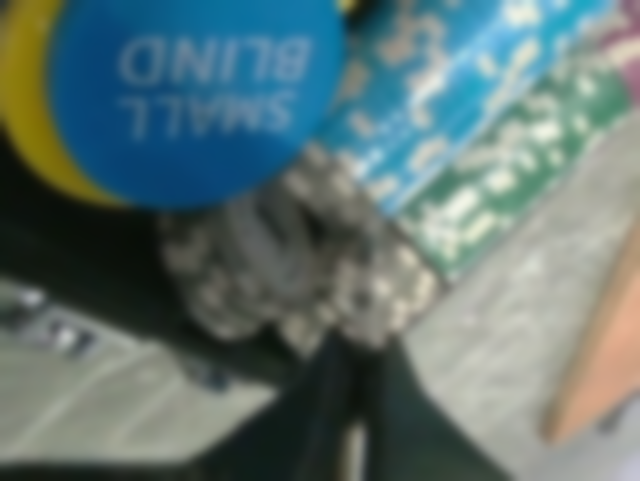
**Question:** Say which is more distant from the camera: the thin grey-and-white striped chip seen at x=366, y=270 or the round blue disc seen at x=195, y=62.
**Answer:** The thin grey-and-white striped chip

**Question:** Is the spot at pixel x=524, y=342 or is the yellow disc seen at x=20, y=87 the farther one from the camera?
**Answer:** The spot at pixel x=524, y=342

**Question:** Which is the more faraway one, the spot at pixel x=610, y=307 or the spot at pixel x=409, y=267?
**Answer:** The spot at pixel x=610, y=307

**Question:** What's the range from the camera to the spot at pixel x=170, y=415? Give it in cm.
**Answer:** ~24.6 cm

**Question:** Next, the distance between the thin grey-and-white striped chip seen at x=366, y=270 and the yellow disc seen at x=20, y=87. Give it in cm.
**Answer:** ~7.3 cm

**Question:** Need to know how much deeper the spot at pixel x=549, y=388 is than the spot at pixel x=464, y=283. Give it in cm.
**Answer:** ~16.3 cm

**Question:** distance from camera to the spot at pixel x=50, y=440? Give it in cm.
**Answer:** ~22.1 cm

